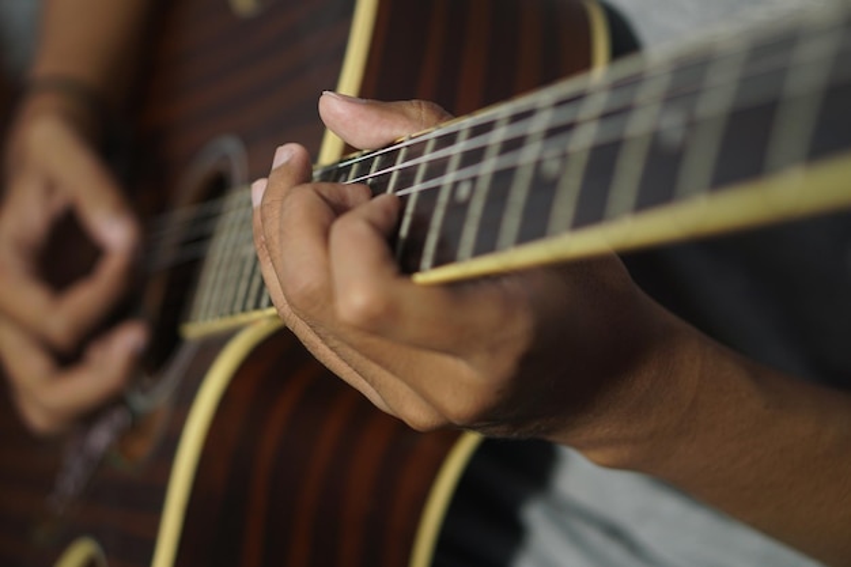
[INFO] the black bracelet located at (94, 105) max extent: 6.3 centimeters
